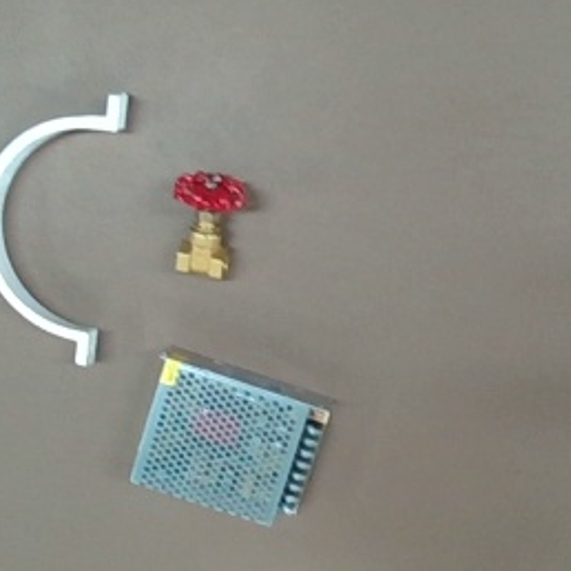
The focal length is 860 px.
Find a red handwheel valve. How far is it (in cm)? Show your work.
Position in the image: (209, 191)
Edges: (196, 272), (214, 174)
Size in the image = √((214 − 196)² + (272 − 174)²) = 100 px
True size ≈ 7.2 cm
Depth = focal length × true size / size in the image = 860 × 7.2 / 100 = 61.9 cm
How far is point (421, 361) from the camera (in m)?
0.655
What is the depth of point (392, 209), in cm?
63.6
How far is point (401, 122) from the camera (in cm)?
62.6
